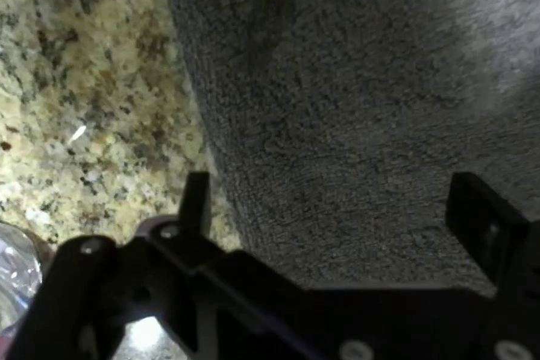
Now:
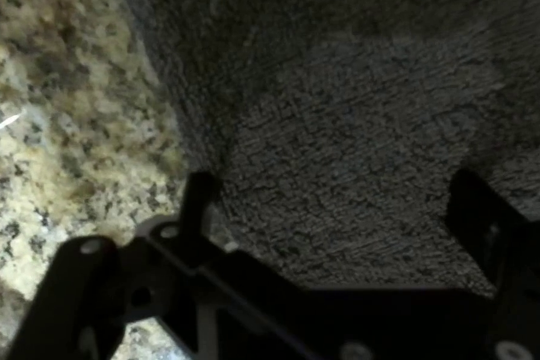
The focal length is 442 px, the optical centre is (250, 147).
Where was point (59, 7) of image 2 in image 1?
[155, 114]
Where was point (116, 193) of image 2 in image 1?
hidden
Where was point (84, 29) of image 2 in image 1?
[169, 130]
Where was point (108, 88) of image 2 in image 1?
[179, 170]
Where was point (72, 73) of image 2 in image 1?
[155, 156]
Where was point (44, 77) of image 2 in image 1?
[135, 156]
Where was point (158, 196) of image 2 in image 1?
hidden
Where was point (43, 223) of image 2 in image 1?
hidden
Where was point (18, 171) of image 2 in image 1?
[105, 213]
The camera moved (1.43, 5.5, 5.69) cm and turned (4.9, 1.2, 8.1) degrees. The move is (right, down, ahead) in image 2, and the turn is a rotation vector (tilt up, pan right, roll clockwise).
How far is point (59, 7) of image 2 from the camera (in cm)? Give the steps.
In image 1: (155, 114)
Lens distortion: small
Corrected for the turn = (155, 114) rotated by (-4.9, -1.2, -8.1) degrees = (144, 166)
Disparity in y = 166 - 7 = 159 px
Pixels from centre = 166 - 147 = 19 px
Depth = (focal length × move down - pixels from centre × move ahead) / disparity = (442 × 5.5 - 19 × 5.69) / 159 = (2431 - 108.11) / 159 = 2322.89 / 159 = 14.6 cm
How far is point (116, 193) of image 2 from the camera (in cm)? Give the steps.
In image 1: hidden, so can't triangulate
Depth by eye ≈ 16.9 cm
